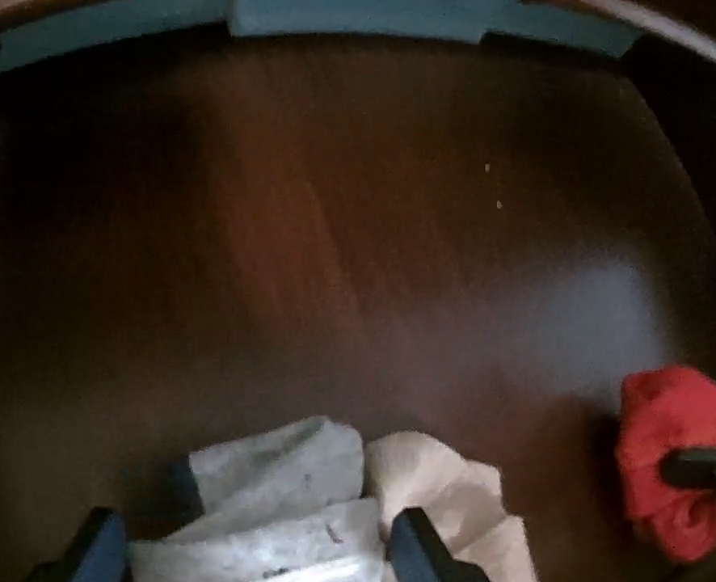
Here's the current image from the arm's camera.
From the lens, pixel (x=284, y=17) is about 18.7cm away.
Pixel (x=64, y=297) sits 13.2cm from the camera.
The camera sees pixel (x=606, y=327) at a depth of 18.9cm.
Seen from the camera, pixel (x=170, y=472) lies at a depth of 12.2cm.
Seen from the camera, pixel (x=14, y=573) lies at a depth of 9.7cm.
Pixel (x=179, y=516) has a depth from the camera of 11.9cm.
